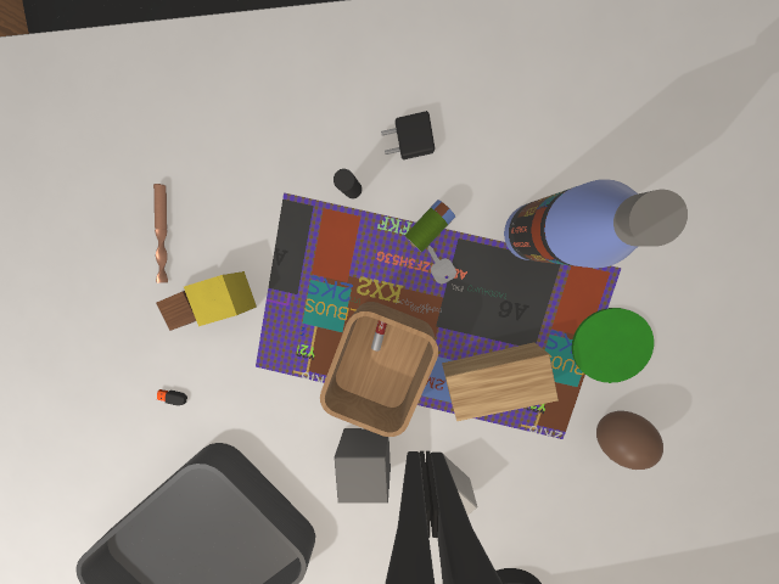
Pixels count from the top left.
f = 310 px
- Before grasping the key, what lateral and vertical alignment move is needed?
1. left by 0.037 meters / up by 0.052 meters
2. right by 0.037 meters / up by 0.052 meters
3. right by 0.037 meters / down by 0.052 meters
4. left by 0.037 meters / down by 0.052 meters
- 2
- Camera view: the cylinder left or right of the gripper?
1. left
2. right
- 1
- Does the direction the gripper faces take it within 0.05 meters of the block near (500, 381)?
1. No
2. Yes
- 1
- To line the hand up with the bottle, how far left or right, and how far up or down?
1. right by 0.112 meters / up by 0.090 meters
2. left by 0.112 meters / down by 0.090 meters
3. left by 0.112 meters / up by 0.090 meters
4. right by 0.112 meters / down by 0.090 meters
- 1
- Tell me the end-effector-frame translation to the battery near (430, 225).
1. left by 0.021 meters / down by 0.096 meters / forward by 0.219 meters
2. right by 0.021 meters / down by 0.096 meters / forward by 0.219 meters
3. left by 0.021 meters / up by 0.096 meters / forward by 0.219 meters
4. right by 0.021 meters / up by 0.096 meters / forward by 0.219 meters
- 4
